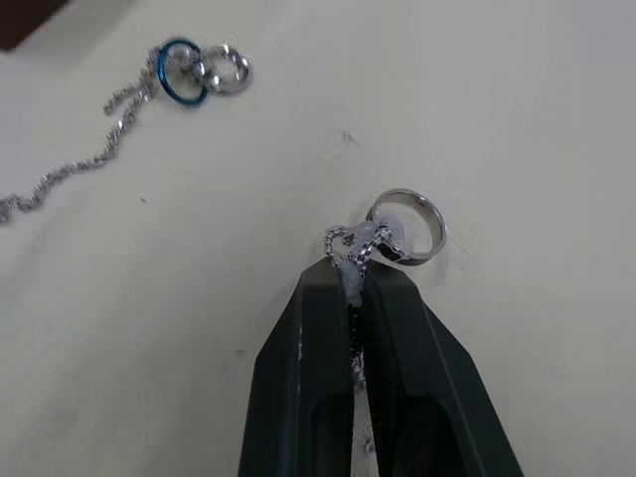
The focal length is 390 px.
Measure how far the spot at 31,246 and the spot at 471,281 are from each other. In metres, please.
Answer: 0.119 metres
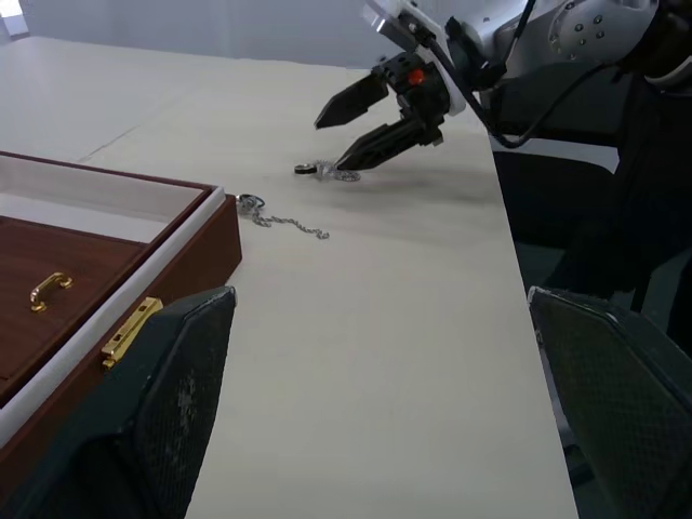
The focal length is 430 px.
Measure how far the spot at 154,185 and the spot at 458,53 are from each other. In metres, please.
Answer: 0.246 metres
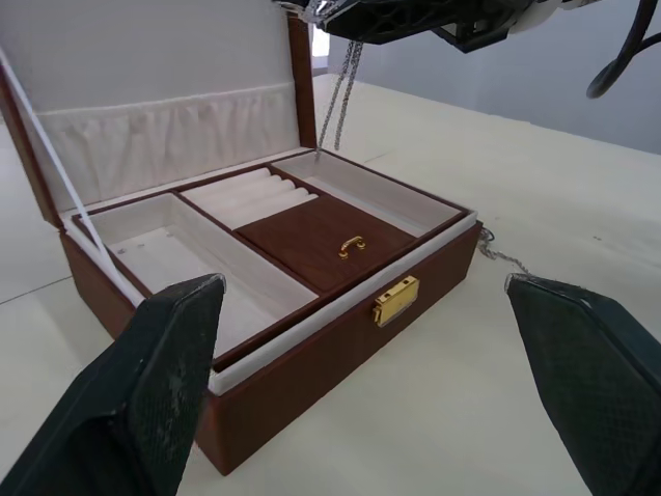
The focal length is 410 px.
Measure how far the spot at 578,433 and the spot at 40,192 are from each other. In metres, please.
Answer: 0.278 metres
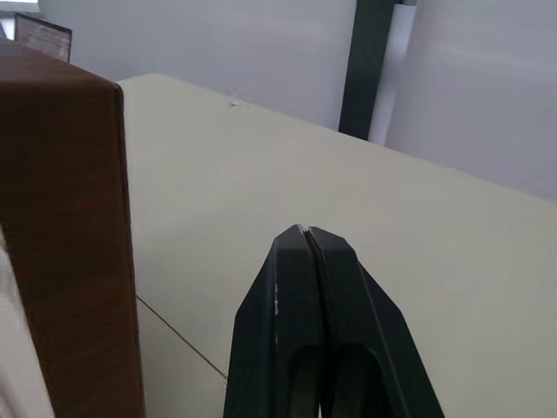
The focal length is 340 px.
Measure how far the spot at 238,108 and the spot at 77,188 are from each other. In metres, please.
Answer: 0.521 metres
